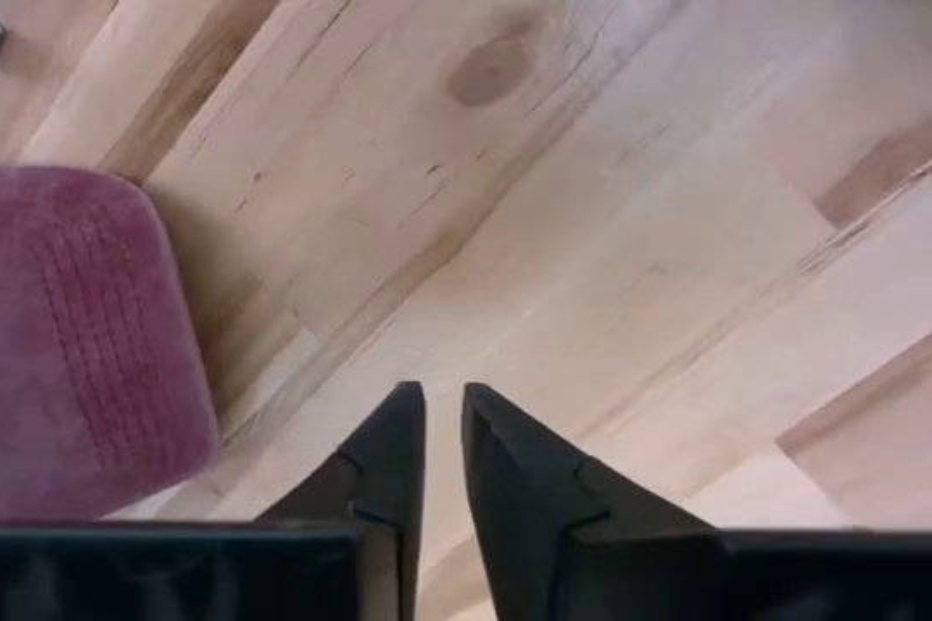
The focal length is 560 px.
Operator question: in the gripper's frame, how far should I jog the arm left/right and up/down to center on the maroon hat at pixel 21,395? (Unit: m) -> To line the gripper up with the maroon hat at pixel 21,395 in its own frame, it should move 0.133 m left and 0.033 m down.
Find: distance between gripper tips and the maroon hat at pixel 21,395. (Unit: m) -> About 0.153 m from the maroon hat at pixel 21,395.
